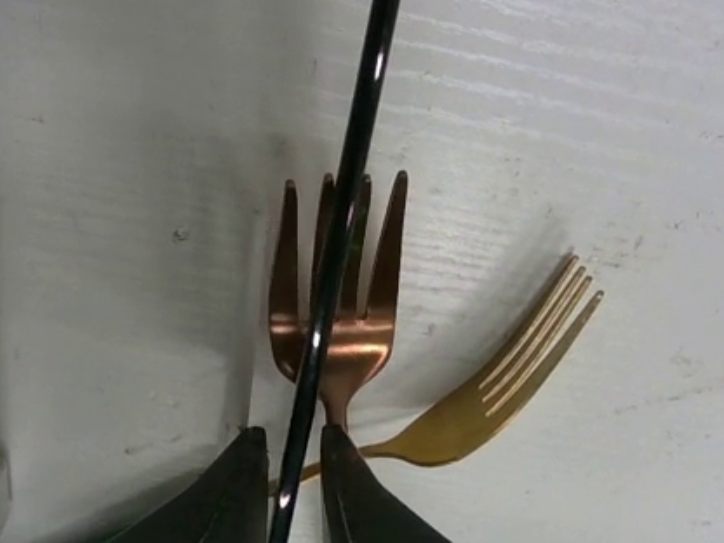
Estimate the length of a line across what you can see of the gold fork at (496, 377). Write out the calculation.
Actual span ≈ 6.0 cm
Endpoints: (408, 461), (589, 291)
Span in pixels = √((589 − 408)² + (461 − 291)²) = 248 px
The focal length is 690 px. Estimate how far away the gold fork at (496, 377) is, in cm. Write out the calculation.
Distance from the camera = focal length × actual span ÷ span in pixels = 690 × 6.0 ÷ 248 = 16.7 cm
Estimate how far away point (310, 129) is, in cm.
12.7
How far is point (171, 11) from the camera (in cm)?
11.4
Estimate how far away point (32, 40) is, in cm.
11.6
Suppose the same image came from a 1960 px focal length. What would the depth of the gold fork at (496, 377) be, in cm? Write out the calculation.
Distance from the camera = focal length × actual span ÷ span in pixels = 1960 × 6.0 ÷ 248 = 47.4 cm
